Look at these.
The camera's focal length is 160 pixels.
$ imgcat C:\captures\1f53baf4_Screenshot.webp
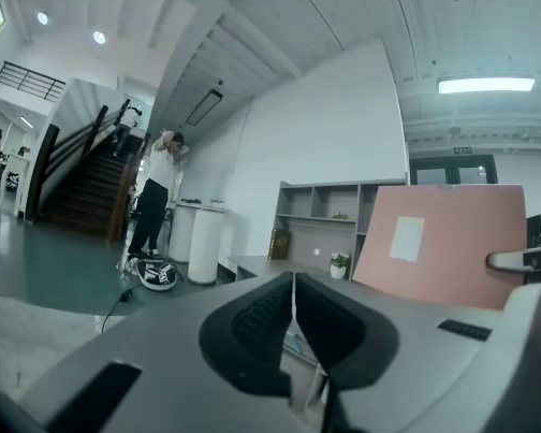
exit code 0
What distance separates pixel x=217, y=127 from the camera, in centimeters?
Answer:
302
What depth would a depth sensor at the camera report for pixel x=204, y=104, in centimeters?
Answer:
202
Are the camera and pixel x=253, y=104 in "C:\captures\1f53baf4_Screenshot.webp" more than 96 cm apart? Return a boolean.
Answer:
True
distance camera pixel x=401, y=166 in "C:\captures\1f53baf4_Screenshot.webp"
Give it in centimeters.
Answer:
74
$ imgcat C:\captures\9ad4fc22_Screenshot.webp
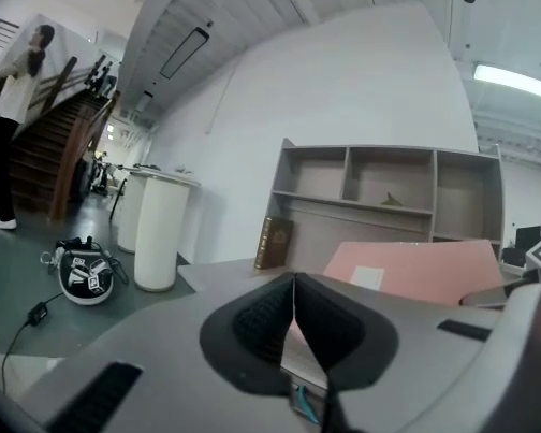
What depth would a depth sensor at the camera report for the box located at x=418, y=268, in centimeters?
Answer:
21
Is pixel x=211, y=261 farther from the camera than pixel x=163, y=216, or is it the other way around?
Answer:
pixel x=211, y=261
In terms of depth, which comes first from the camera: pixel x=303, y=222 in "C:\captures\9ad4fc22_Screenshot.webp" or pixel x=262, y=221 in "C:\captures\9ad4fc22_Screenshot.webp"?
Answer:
pixel x=303, y=222 in "C:\captures\9ad4fc22_Screenshot.webp"
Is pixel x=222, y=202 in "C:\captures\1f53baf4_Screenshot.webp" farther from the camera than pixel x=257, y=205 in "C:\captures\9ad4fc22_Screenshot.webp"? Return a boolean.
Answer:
True
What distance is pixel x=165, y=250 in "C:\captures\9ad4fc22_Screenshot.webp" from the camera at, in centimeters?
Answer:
98
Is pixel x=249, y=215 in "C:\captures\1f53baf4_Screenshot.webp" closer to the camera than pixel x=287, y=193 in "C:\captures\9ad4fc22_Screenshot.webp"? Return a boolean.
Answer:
False
